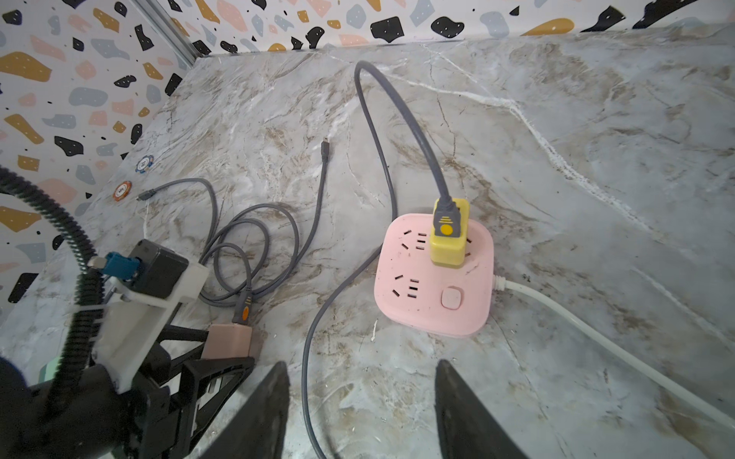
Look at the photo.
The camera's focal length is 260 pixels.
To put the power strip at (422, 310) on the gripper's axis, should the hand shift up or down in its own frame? Down
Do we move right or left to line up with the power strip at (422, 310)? Right
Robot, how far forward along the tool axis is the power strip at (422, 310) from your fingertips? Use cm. 10.1 cm
